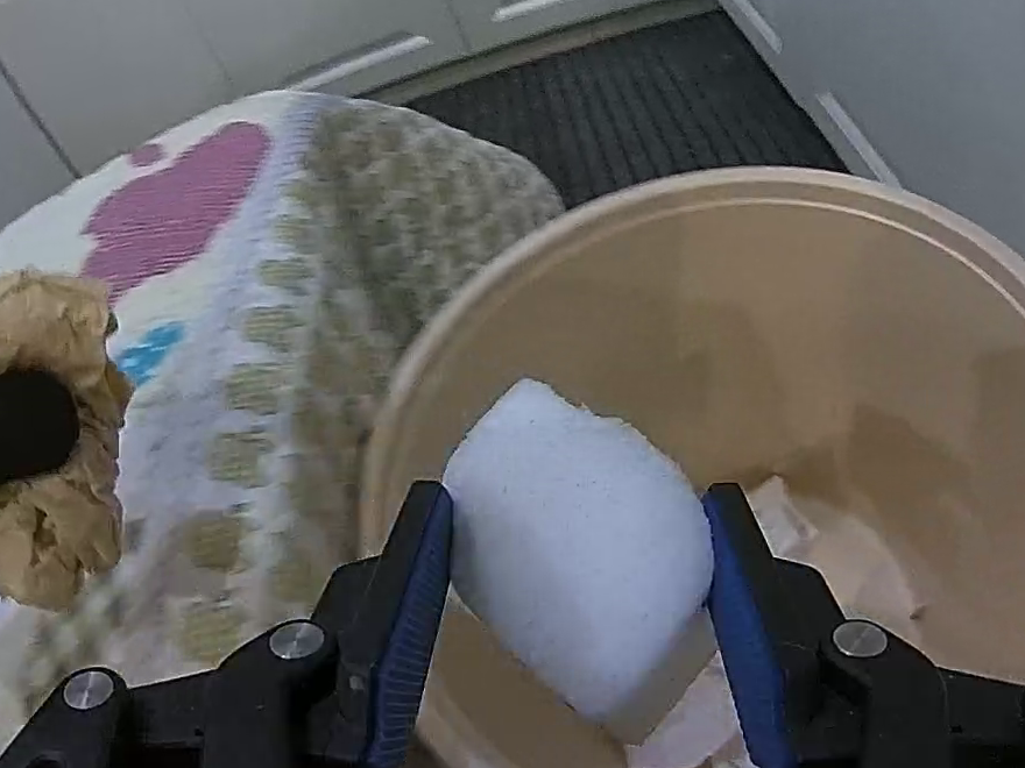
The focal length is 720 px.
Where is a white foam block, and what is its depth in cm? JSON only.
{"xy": [578, 527], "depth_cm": 11.2}
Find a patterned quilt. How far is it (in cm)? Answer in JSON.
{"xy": [274, 249], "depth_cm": 25.0}
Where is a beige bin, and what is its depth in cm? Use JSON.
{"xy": [831, 333], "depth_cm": 33.6}
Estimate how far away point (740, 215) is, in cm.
30.5
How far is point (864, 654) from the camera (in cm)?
7.2
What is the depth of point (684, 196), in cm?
30.5
